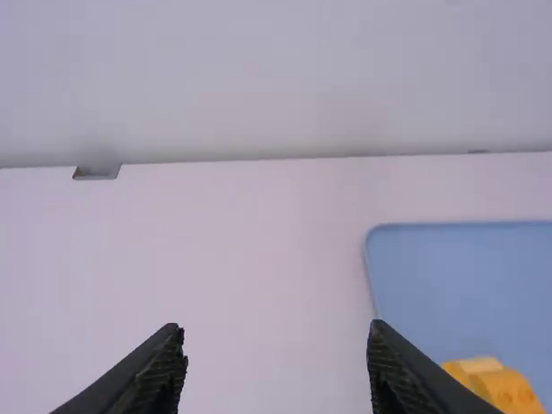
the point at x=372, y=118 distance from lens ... 51.3 cm
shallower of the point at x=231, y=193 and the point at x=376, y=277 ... the point at x=376, y=277
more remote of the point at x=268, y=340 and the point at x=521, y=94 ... the point at x=521, y=94
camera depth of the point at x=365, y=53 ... 44.6 cm
